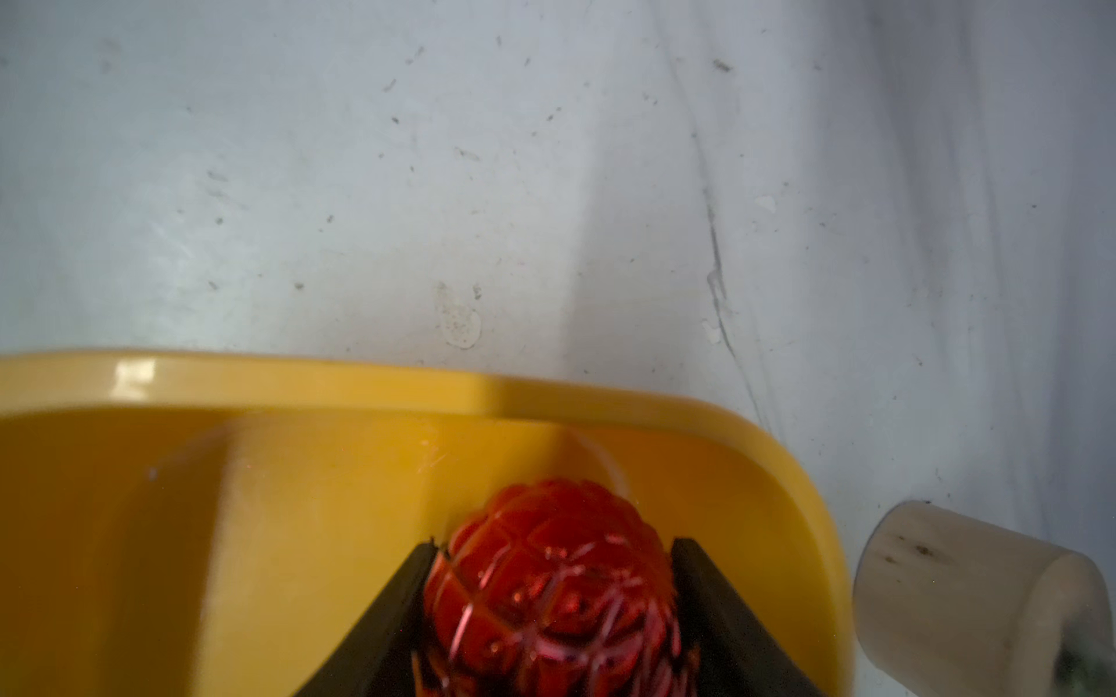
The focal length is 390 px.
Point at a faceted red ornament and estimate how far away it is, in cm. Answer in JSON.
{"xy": [598, 613], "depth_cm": 6.4}
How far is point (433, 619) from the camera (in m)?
0.068
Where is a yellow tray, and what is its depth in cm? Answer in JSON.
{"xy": [222, 492], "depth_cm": 9.5}
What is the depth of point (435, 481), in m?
0.112
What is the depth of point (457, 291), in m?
0.116
